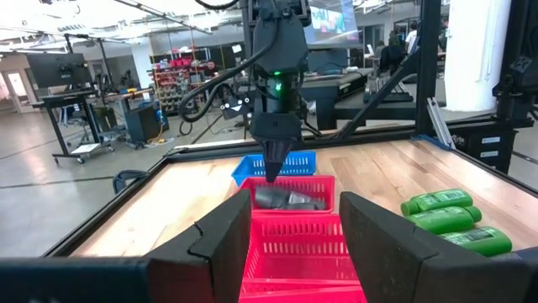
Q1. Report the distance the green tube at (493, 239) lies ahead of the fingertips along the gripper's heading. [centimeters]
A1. 18.1

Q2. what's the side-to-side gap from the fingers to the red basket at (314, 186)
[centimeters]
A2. right by 6.3

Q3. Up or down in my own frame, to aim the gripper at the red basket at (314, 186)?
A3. down

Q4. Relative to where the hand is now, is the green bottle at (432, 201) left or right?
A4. right

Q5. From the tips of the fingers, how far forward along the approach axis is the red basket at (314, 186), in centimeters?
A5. 32.5

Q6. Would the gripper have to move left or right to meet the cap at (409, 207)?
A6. right

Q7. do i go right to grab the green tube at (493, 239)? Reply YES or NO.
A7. YES

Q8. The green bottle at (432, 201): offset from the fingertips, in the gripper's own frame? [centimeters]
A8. right by 23.2, then down by 15.1, then forward by 26.3

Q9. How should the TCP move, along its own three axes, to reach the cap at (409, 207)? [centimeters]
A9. right by 20.2, then down by 16.5, then forward by 26.9

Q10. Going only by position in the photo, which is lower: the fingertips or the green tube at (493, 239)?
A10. the green tube at (493, 239)

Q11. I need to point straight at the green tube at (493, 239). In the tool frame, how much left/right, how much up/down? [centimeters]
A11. right by 26.4, then down by 15.7

